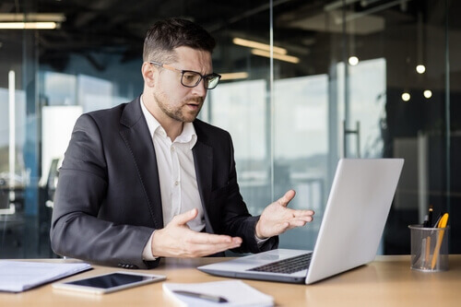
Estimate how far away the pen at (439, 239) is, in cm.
167.5
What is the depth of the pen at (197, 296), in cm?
125.3
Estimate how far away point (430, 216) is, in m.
1.688
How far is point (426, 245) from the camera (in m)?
1.687
